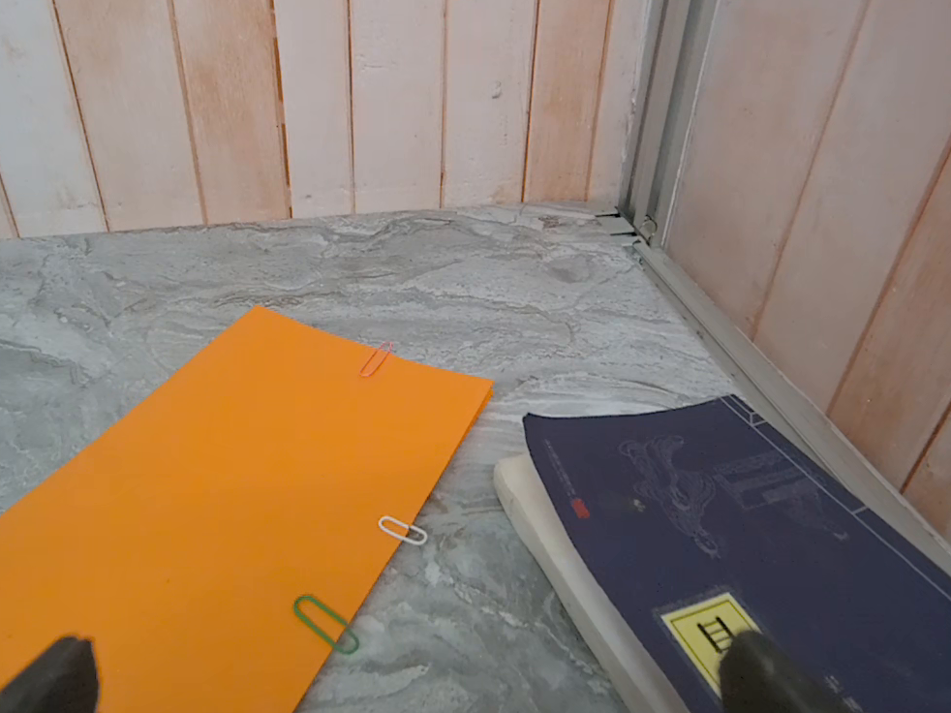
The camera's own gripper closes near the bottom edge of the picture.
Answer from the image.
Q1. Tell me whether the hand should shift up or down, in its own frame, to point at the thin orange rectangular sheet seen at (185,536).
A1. down

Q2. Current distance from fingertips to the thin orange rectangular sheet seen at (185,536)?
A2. 190 millimetres

